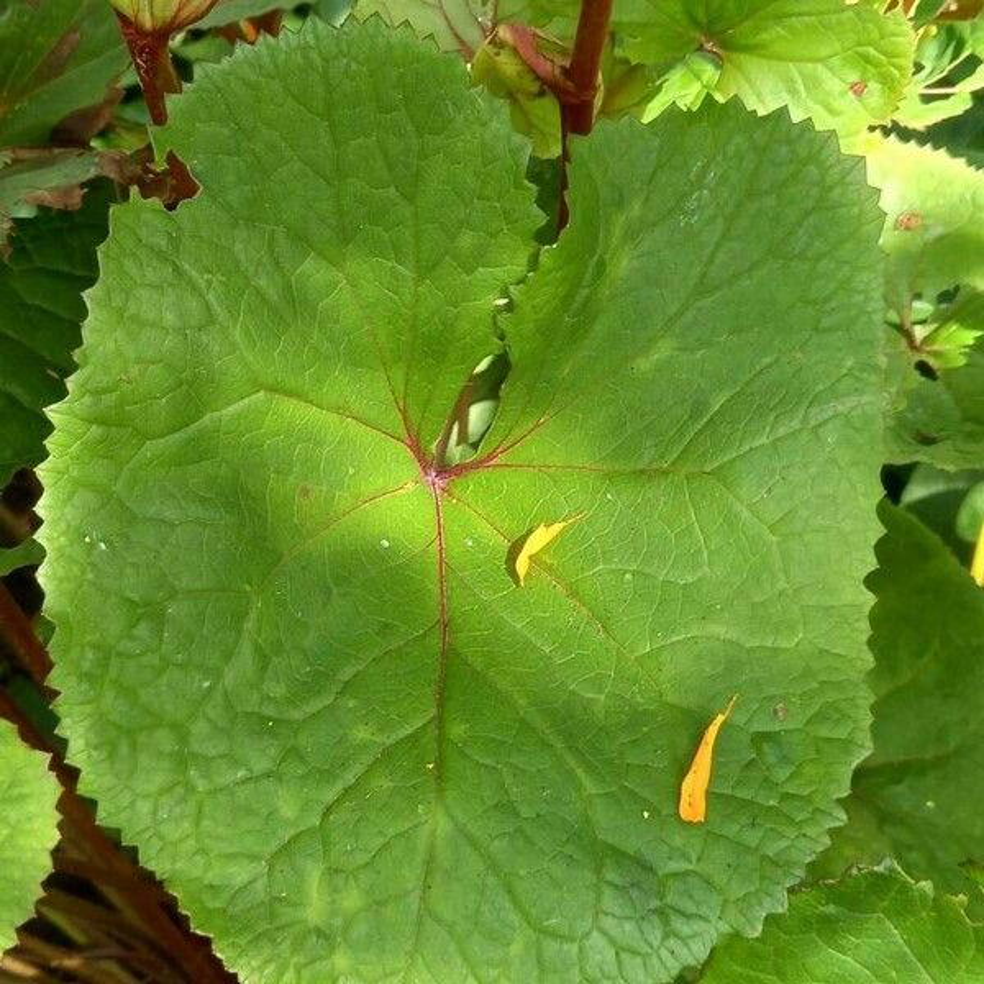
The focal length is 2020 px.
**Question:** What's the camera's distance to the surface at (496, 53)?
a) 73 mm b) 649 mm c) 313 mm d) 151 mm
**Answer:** b

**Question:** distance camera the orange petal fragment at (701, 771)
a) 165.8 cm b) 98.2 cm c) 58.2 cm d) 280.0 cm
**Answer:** c

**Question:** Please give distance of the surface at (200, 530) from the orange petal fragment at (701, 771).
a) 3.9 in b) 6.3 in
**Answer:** b

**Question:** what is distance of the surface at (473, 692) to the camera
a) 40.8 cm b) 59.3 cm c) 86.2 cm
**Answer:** b

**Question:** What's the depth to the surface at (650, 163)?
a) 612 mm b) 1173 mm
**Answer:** a

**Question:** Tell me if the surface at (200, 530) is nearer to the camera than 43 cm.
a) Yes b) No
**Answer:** b

